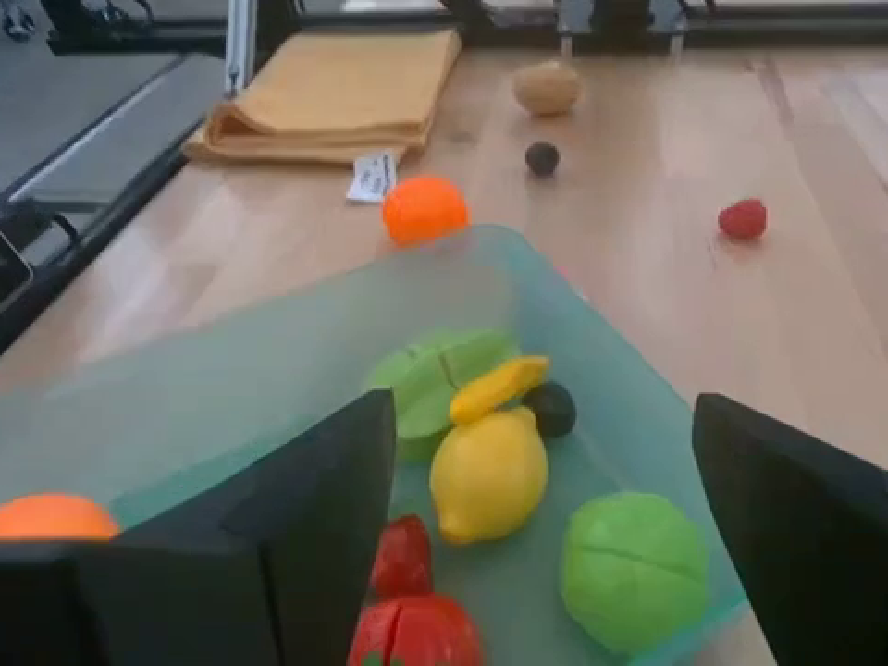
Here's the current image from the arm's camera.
If the goal is to get the small red berry-like toy seen at [742, 219] nearer the photo's vertical midline, should I tap its left or right side? Answer in JSON.
=> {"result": "right"}
If someone behind the camera can't find the tan potato seen at [550, 80], should I say check to the right or left of the small red berry-like toy seen at [742, 219]? Answer in JSON.
=> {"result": "left"}
